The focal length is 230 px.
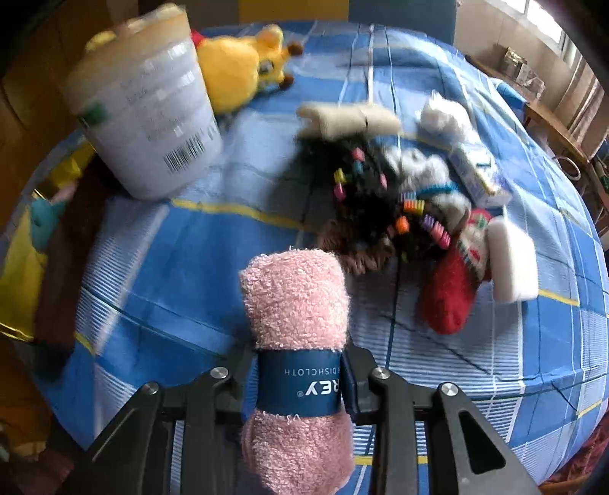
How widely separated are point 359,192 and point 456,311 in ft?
0.321

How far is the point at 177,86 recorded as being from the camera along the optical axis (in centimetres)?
11.2

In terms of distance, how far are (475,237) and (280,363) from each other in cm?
15.1

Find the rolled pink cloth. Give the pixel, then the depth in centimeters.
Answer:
(295, 305), 9.8 centimeters

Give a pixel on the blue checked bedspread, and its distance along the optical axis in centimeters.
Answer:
(438,362), 13.0 centimeters

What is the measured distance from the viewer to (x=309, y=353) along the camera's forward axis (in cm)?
8.9

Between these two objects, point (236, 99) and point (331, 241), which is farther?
point (236, 99)

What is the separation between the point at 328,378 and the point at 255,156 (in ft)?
0.664

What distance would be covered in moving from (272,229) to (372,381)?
0.131m

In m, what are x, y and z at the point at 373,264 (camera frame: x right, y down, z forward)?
(0.049, -0.001, 0.149)

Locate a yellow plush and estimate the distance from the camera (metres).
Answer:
[236,72], 0.175 metres

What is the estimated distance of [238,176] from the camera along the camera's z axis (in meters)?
0.199

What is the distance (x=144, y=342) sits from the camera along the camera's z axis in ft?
0.454

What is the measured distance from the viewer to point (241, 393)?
7.2 centimetres

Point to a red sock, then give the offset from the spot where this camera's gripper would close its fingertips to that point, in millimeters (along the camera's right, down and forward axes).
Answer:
(449, 301), offset (92, -15, -8)

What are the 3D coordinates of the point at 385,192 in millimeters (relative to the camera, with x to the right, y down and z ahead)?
(54, -46, 135)

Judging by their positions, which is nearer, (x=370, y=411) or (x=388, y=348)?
(x=370, y=411)

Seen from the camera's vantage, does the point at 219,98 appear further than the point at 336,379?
Yes

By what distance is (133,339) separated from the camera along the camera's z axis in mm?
138

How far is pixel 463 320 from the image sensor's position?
0.123m

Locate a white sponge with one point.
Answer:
(512,263)

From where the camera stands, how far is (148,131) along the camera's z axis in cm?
12.7
